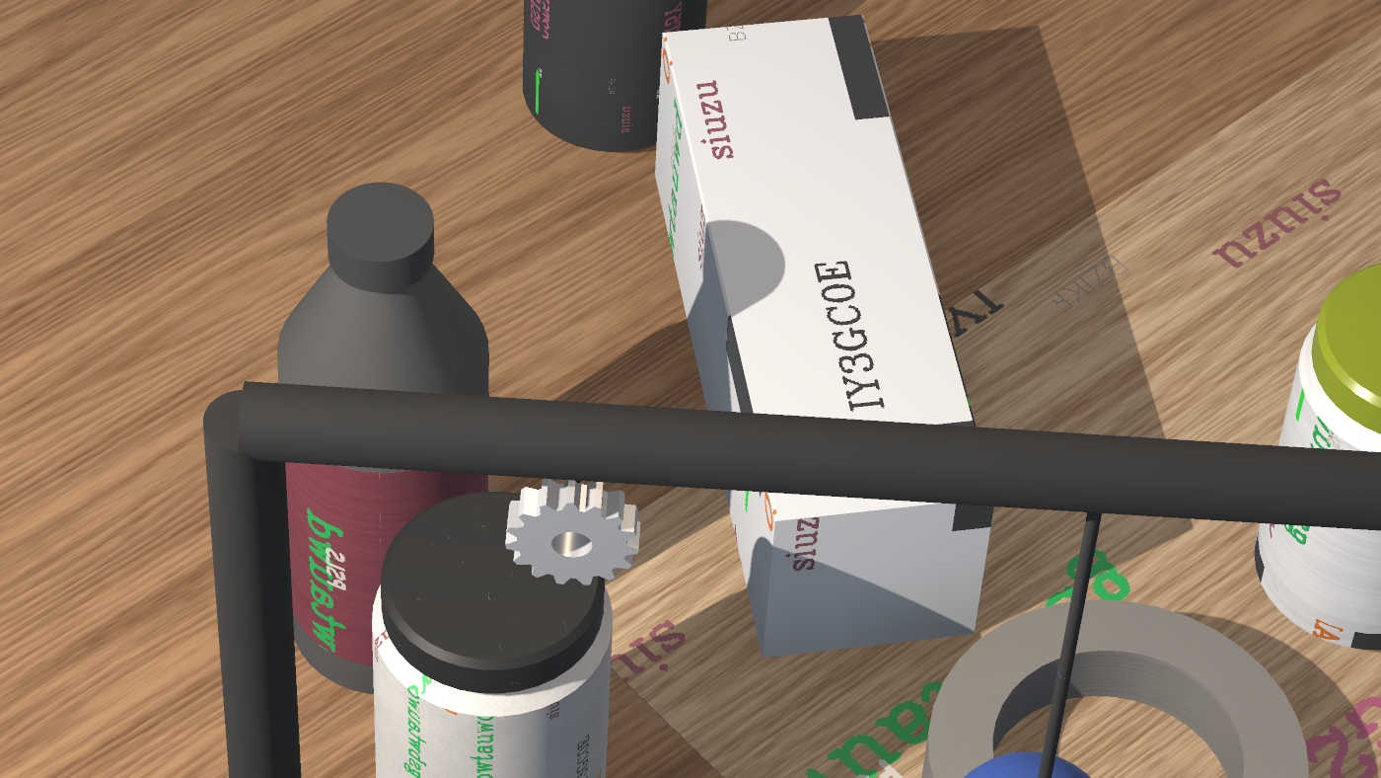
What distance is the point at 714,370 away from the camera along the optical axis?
134.4 cm

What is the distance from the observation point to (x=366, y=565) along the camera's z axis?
124.2 centimetres

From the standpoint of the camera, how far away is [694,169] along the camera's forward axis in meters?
1.34

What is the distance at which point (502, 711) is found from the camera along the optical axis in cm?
115.3

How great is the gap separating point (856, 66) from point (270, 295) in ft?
0.69

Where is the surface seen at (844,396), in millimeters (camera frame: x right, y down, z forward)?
(47, 2, 1284)

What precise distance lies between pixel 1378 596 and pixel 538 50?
34.2cm

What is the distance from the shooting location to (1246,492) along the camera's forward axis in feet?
2.85

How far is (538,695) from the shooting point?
3.790 feet

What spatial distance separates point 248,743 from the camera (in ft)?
3.12

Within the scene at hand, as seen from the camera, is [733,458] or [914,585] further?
[914,585]

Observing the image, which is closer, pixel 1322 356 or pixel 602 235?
pixel 1322 356

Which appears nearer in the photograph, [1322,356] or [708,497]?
[1322,356]

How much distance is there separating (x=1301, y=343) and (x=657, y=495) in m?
0.23

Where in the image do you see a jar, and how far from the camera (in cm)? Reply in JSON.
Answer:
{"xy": [485, 655], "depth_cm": 114.2}

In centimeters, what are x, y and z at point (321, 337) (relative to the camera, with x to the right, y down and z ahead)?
(-10.5, -1.5, 119.0)

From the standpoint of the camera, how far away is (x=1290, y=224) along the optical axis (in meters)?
1.43

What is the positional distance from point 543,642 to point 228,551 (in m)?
0.26
